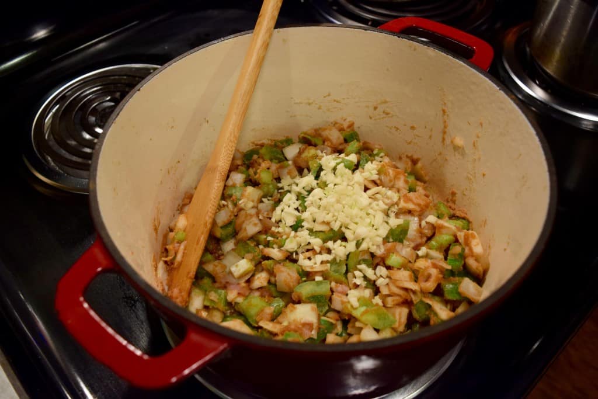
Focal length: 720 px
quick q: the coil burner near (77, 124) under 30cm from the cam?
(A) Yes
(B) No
B
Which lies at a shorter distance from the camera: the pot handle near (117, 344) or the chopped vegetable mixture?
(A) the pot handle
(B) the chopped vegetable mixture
A
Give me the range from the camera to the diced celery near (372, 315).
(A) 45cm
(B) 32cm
A
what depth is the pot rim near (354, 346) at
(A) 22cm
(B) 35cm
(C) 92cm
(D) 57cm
B
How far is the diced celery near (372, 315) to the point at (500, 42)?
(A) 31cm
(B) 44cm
A
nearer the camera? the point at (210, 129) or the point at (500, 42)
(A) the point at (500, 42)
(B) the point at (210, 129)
B
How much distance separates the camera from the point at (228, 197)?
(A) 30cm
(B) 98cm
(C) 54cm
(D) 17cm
C
